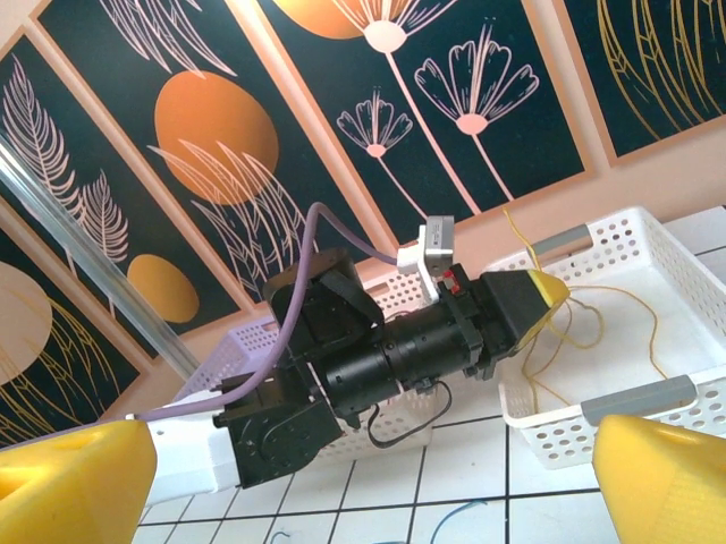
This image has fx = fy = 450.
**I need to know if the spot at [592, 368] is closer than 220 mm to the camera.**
no

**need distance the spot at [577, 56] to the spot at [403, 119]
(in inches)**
Straight line: 9.5 in.

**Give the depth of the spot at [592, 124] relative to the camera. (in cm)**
Roughly 60.7 cm from the viewpoint.

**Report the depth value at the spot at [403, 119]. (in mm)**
Depth: 666 mm.

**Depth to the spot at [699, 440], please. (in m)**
About 0.076 m from the camera.

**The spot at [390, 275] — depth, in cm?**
Somewhere near 78.7 cm.

